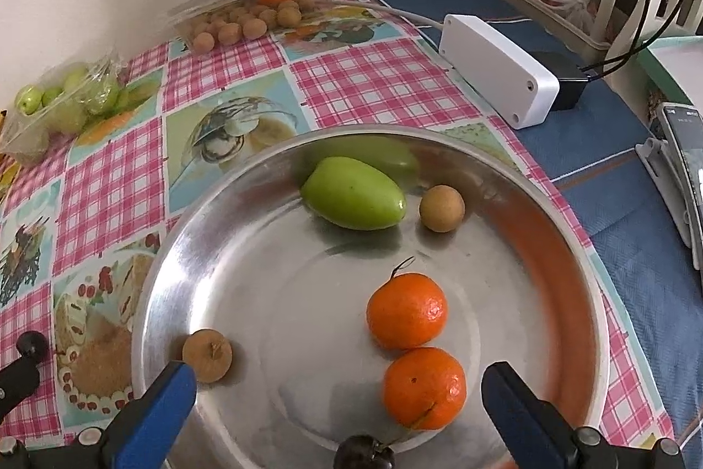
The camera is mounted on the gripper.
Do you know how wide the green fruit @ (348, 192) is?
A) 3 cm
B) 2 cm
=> A
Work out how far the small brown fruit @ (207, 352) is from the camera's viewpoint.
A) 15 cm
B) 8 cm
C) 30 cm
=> A
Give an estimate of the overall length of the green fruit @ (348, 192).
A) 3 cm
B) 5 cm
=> B
